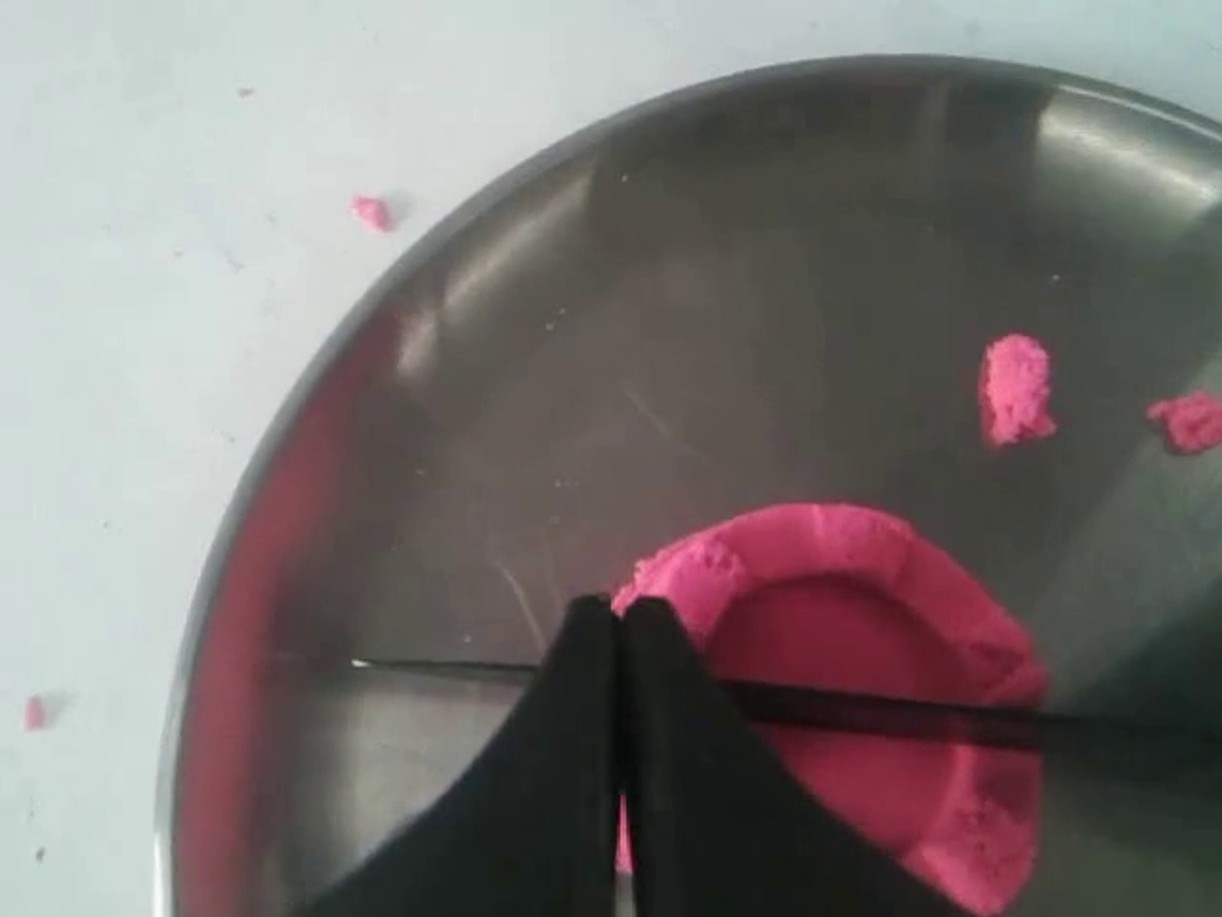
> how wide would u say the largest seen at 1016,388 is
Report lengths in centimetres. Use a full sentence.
Measured across, the largest seen at 1016,388 comes to 1.4 centimetres.
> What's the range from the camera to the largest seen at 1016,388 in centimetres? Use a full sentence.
From the lens, the largest seen at 1016,388 is about 18.6 centimetres away.
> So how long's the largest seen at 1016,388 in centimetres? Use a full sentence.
Along its longest axis, the largest seen at 1016,388 measures 2.2 centimetres.
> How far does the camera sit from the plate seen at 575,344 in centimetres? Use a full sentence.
Measured from the camera, the plate seen at 575,344 is 18.7 centimetres away.
